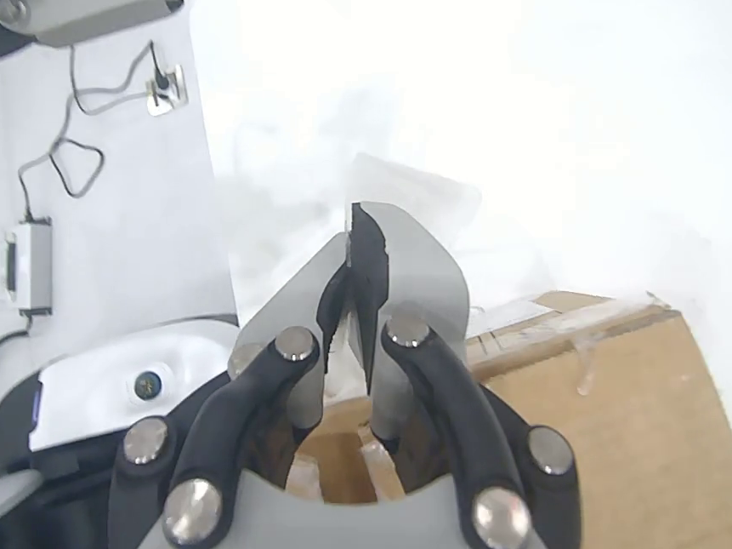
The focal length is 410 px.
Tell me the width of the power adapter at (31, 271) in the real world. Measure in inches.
4.9 inches

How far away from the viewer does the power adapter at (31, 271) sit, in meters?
1.122 meters

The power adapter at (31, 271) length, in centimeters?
27.6 centimeters

